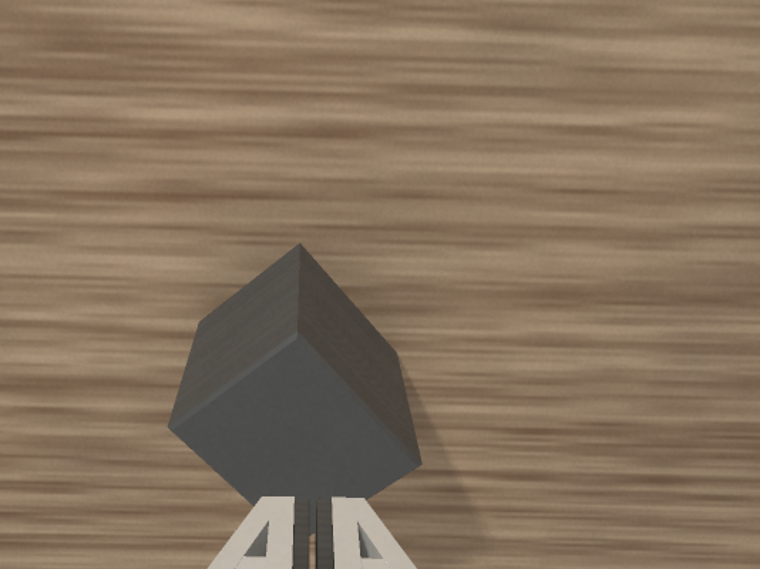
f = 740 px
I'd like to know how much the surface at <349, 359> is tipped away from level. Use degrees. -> 90
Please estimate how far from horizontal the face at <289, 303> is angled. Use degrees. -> 90
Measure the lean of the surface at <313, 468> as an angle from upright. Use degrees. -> 90
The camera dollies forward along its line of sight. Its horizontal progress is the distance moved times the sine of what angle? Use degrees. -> 24
